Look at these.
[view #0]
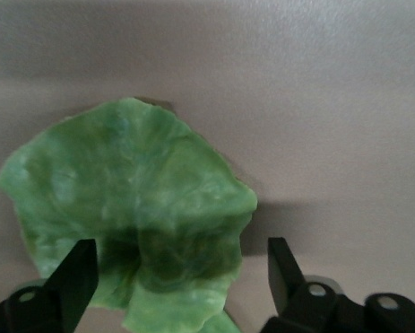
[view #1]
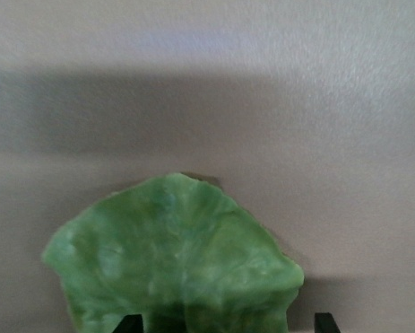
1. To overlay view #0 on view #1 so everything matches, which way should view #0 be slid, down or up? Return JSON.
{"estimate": "down"}
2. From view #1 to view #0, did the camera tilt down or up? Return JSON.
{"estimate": "down"}
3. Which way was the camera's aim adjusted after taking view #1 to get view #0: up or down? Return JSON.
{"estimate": "down"}
